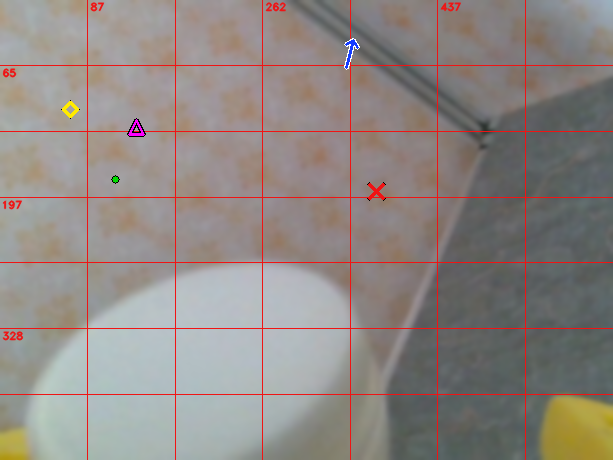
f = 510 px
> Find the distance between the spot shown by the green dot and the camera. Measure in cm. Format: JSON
{"value_cm": 66.8}
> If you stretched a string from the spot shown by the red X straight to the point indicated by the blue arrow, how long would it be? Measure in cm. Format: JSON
{"value_cm": 23.0}
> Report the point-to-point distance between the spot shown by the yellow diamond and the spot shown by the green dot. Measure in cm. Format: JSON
{"value_cm": 10.0}
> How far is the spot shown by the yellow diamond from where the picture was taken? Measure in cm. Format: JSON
{"value_cm": 65.2}
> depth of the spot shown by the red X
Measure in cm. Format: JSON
{"value_cm": 78.9}
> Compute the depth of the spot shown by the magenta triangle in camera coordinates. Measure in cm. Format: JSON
{"value_cm": 67.8}
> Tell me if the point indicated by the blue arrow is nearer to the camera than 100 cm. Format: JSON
{"value": true}
